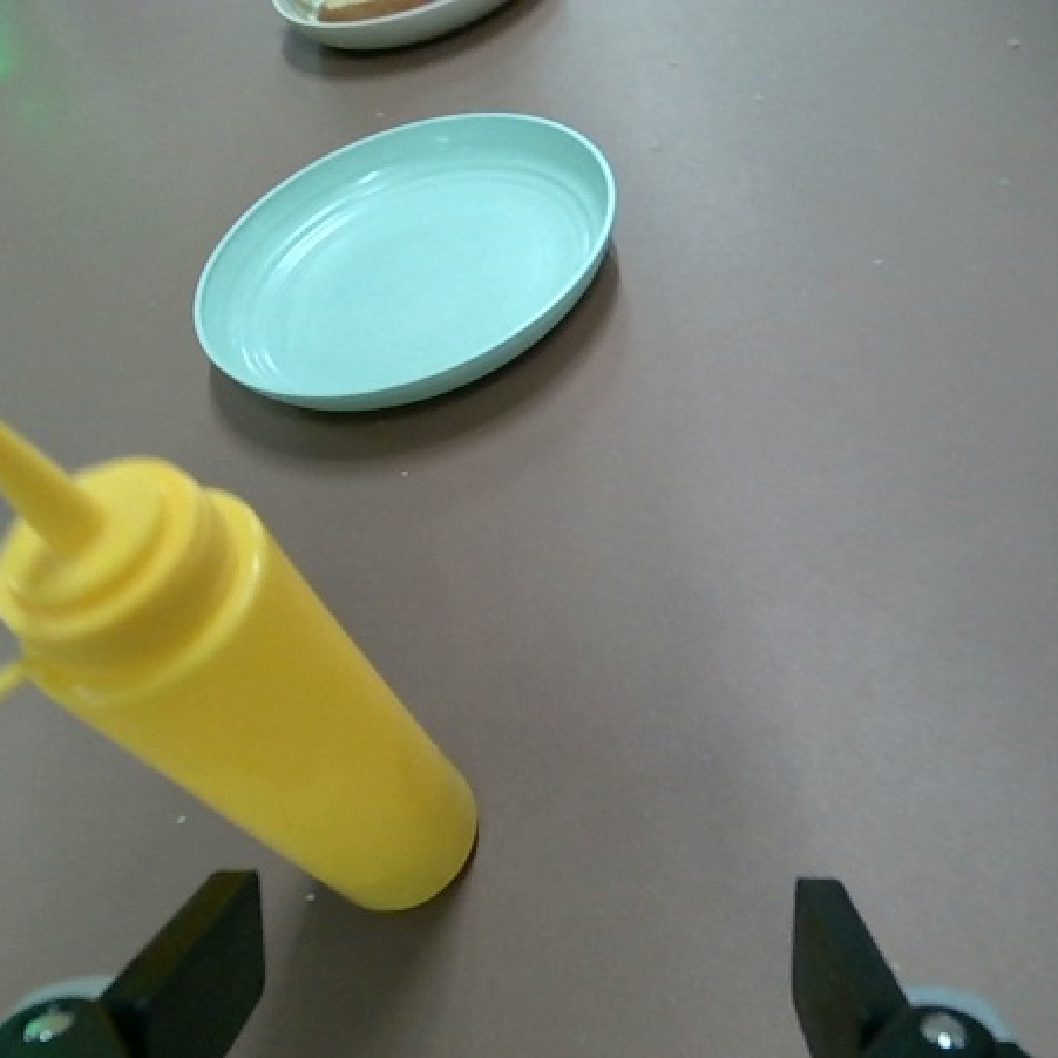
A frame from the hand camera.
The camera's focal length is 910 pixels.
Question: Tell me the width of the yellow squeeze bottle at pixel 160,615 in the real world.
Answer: ~4.5 cm

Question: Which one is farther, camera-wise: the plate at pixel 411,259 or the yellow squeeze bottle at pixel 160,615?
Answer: the plate

